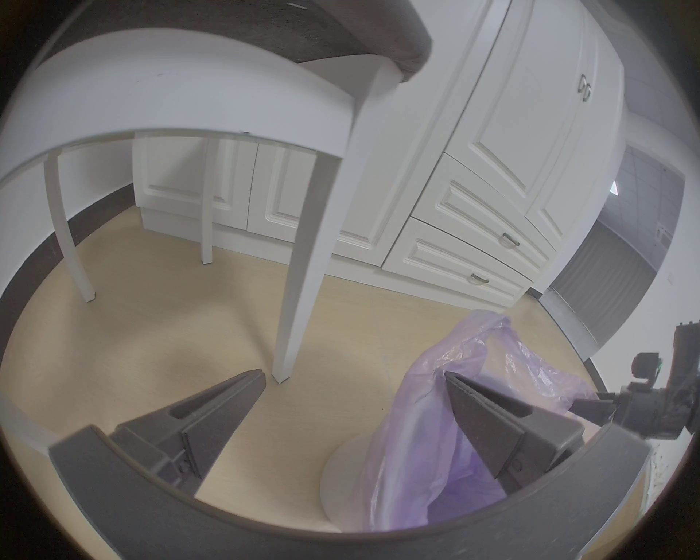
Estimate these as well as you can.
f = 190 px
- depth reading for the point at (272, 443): 22.1 centimetres.
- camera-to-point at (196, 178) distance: 35.5 centimetres.
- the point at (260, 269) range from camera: 50.1 centimetres.
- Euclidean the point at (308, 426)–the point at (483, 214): 67.0 centimetres.
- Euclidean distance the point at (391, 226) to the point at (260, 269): 37.9 centimetres.
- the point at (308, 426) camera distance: 26.2 centimetres.
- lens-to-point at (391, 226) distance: 49.2 centimetres.
